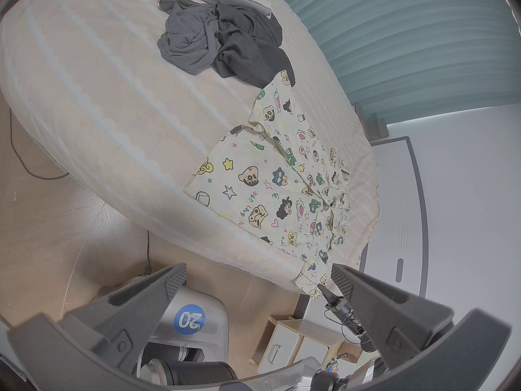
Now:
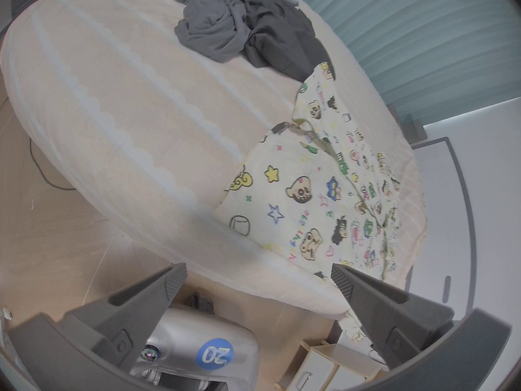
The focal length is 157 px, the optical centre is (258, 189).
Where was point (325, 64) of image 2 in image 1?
[285, 72]
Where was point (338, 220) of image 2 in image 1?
[283, 200]
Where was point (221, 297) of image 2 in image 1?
[192, 273]
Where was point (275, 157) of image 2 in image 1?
[230, 152]
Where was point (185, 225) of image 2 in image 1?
[167, 199]
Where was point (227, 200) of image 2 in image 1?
[194, 181]
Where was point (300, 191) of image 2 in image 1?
[249, 177]
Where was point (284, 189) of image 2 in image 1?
[236, 175]
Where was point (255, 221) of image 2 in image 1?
[213, 196]
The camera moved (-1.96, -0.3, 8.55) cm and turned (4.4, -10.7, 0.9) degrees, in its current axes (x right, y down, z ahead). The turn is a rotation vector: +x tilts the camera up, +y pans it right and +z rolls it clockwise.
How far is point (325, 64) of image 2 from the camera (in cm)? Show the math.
Match in image 1: (285, 72)
Lens distortion: too large to triangulate
Estimated depth ~ 29.9 cm
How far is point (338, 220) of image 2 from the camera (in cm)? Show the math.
Match in image 1: (283, 200)
Lens distortion: too large to triangulate
Estimated depth ~ 26.6 cm
